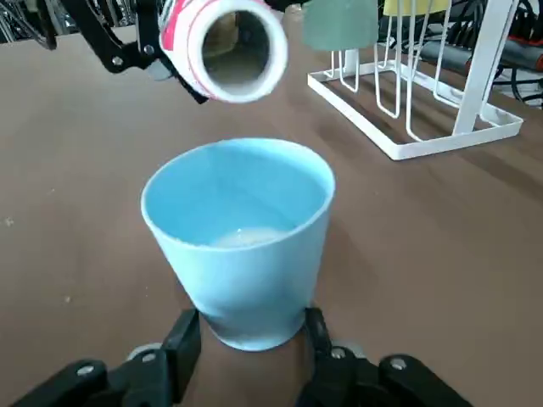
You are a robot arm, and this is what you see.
**How far away from the viewer does point x=440, y=234 sit?**
Roughly 21.4 cm.

**How far away from the viewer does point x=124, y=47 sit?**
Roughly 19.7 cm.

**How far away from the viewer does the blue ceramic cup located at x=239, y=230 sit?**
Roughly 17.3 cm.

**How far away from the viewer does point x=87, y=314 sit?**
Roughly 18.7 cm.

**How far away from the viewer does point x=444, y=125 sit?**
Roughly 33.3 cm.

